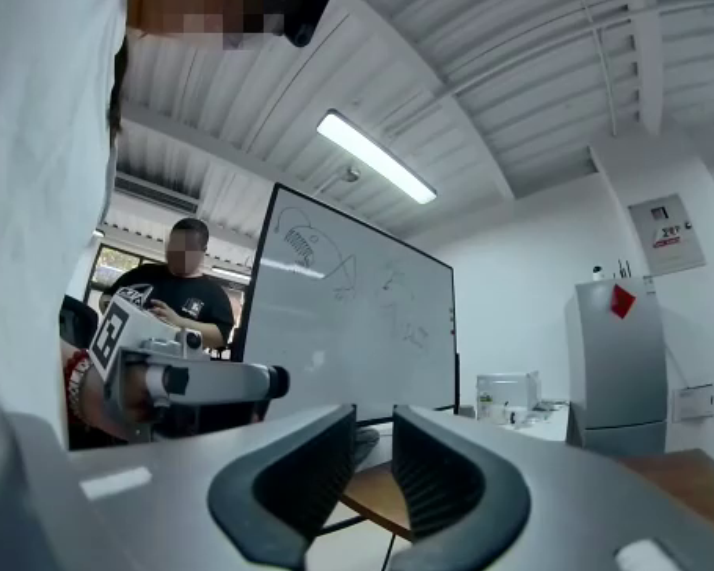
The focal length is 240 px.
pixel (316, 386) depth (from camera) - 81 cm
true distance pixel (448, 217) to pixel (435, 391) - 229 cm
pixel (265, 374) z distance from camera - 16 cm
nearest pick (pixel (526, 370), pixel (435, 391)) - pixel (435, 391)
estimated depth of pixel (568, 228) - 166 cm
pixel (487, 104) depth value - 146 cm
pixel (448, 217) camera distance - 280 cm
